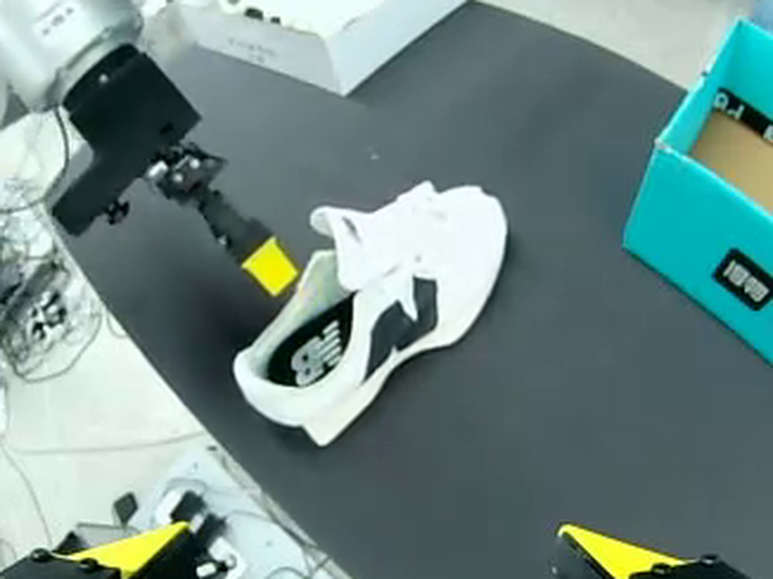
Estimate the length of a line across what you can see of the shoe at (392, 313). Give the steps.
Physical size: about 14.4 cm
Edges: (306, 267), (448, 343)
Size in the image = sqrt((448 - 306)^2 + (343 - 267)^2) = 161 px
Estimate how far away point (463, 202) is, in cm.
44.6
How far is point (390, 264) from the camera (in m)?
0.391
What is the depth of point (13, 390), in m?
1.564
